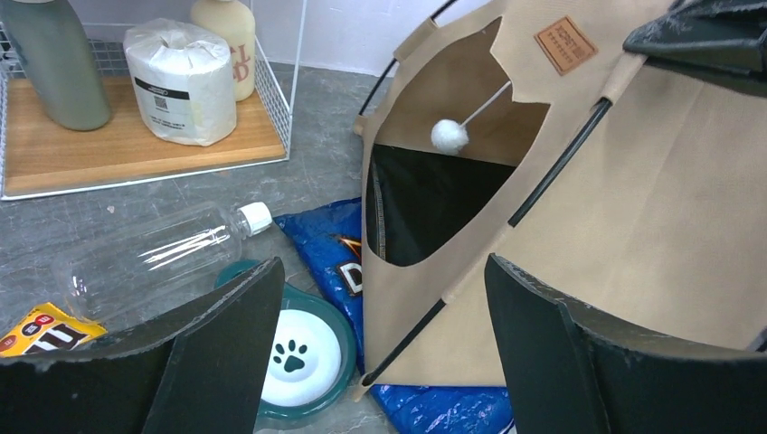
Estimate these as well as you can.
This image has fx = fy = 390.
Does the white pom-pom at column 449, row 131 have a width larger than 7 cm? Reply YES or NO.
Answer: NO
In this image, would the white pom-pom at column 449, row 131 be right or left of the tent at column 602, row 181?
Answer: Left
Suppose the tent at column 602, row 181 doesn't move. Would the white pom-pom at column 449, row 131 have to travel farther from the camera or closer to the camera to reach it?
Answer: Closer
